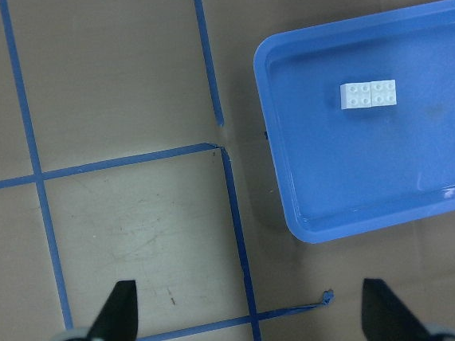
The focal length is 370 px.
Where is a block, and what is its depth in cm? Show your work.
Position in the image: (356, 94)
Endpoints: (341, 96), (371, 94)
Span in pixels = sqrt((371 - 341)^2 + (96 - 94)^2) = 30 px
Actual span: about 3.7 cm
Depth = focal length * actual span / span in pixels = 370 * 3.7 / 30 = 45.6 cm
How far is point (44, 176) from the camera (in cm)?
47.3
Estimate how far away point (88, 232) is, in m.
0.480
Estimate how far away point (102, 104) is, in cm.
47.4
